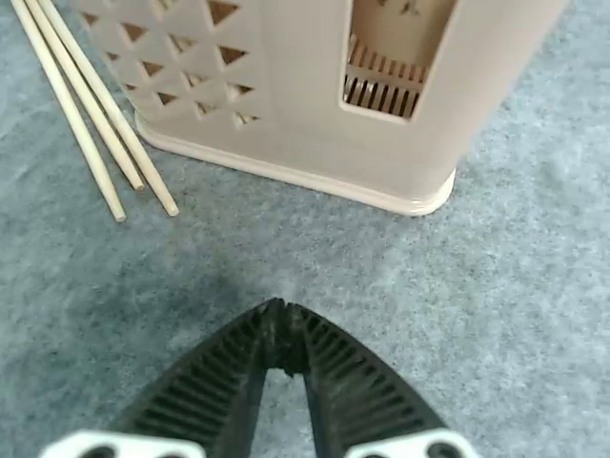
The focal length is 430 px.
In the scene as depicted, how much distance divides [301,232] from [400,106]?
6.2 cm

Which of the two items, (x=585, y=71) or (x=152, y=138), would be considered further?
(x=585, y=71)

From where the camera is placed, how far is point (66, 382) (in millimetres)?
151

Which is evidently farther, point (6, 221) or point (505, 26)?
point (6, 221)

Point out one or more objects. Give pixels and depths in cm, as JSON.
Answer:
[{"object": "loose chopsticks", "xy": [104, 134], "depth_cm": 18.8}, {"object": "basket wall", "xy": [286, 94], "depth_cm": 13.7}]

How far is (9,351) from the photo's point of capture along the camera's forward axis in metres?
0.154

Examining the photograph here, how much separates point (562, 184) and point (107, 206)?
0.641ft

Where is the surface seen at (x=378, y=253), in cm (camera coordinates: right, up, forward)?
(2.5, -1.0, 17.4)

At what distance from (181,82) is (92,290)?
0.085 m

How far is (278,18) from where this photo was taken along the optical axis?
110 millimetres

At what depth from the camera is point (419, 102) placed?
0.123m

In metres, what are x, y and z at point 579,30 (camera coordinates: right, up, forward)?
(0.140, 0.106, 0.228)

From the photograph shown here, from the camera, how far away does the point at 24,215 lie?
0.176m

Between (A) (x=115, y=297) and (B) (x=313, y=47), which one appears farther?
(A) (x=115, y=297)

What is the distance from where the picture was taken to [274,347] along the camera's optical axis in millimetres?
114

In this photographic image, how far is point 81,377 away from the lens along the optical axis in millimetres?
152

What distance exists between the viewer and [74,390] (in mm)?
150

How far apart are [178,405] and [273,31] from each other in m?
0.093
